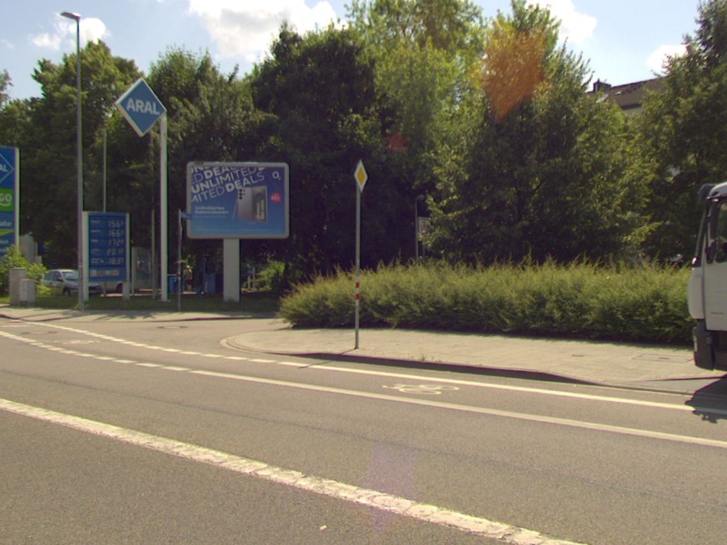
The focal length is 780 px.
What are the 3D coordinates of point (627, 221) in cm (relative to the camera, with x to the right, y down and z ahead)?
(704, -132, 2069)

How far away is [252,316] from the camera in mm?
27297

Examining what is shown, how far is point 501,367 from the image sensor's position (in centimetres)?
1130

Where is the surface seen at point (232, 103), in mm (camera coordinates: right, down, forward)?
(-5196, -6530, 30498)

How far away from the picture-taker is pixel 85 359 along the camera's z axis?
12.8 metres

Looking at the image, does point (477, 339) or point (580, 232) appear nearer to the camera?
point (477, 339)

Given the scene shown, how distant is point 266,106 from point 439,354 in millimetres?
22019

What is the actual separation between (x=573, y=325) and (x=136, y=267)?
25675mm

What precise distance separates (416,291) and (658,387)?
7970 mm

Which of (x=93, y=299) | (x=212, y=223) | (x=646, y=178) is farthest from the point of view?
(x=93, y=299)

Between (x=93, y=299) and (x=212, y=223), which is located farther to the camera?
(x=93, y=299)

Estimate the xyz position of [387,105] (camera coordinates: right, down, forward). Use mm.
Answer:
(1034, -6975, 33011)

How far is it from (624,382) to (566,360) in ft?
5.27

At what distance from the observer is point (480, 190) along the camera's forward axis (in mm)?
21006

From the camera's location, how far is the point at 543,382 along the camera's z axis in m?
10.5

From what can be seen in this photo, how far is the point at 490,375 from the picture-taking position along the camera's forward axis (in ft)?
36.8

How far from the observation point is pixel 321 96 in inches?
1259

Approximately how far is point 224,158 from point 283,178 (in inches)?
120

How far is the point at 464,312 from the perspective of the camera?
1629 cm

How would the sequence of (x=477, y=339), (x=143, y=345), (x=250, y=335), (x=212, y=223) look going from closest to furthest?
1. (x=477, y=339)
2. (x=143, y=345)
3. (x=250, y=335)
4. (x=212, y=223)

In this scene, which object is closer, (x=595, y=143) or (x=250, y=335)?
(x=250, y=335)

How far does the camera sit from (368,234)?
3091cm

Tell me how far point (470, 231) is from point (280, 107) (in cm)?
1322
